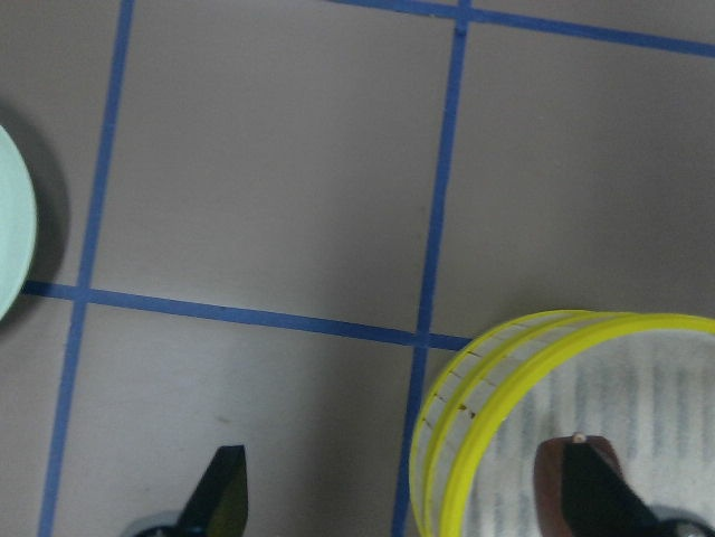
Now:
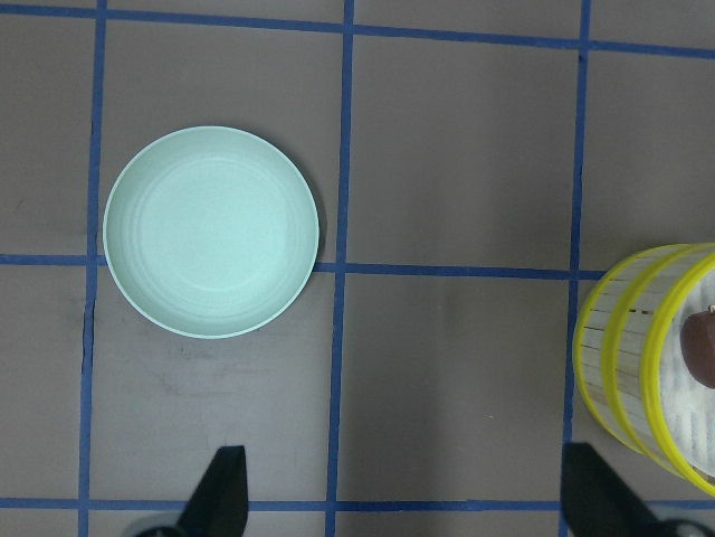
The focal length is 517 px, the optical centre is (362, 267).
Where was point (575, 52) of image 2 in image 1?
[451, 22]
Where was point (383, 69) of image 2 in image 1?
[177, 28]
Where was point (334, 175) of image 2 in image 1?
[90, 165]
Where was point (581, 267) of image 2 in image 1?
[433, 330]
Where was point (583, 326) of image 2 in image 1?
[422, 416]
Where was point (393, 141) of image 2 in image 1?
[179, 126]
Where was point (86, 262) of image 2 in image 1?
out of view
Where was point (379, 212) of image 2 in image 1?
[147, 222]
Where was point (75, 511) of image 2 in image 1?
out of view
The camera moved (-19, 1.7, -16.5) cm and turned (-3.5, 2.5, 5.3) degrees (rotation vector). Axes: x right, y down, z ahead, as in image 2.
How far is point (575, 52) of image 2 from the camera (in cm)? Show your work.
Match in image 1: (451, 22)
Lens distortion: small
Without the rotation = (451, 22) rotated by (3.5, -2.5, -5.3) degrees = (405, -23)
Disparity in x = 405 - 575 = -170 px
Pixels from centre = 405 - 362 = 43 px
Depth = (focal length × move right - pixels from centre × move ahead) / disparity = (517 × (-19) - 43 × (-16.5)) / (-170) = (-9823 - (-709.5)) / (-170) = -9113.5 / (-170) = 53.6 cm
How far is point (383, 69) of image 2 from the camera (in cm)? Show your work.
Match in image 1: (177, 28)
Lens distortion: small
Without the rotation = (177, 28) rotated by (3.5, -2.5, -5.3) degrees = (121, 4)
Disparity in x = 121 - 383 = -262 px
Pixels from centre = 121 - 362 = -241 px
Depth = (focal length × move right - pixels from centre × move ahead) / disparity = (517 × (-19) - (-241) × (-16.5)) / (-262) = (-9823 - 3976.5) / (-262) = -13799.5 / (-262) = 52.7 cm
